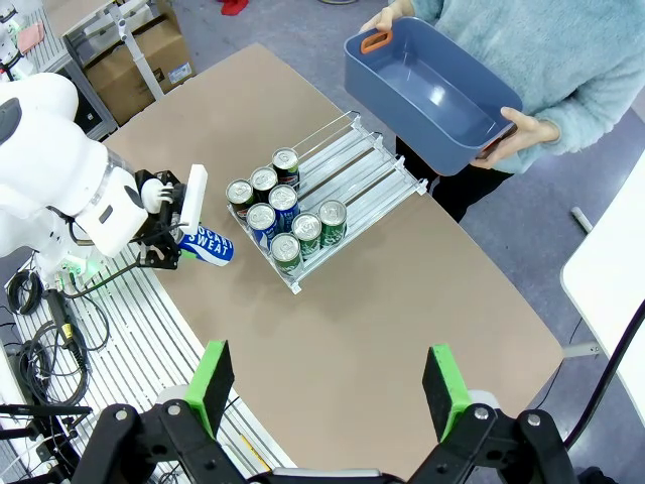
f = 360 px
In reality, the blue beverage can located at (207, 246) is 4.8 centimetres wide.
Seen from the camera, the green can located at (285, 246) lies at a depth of 61.7 centimetres.
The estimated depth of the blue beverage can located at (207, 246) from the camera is 54.4 centimetres.
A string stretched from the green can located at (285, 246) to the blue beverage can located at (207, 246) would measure 13.7 centimetres.
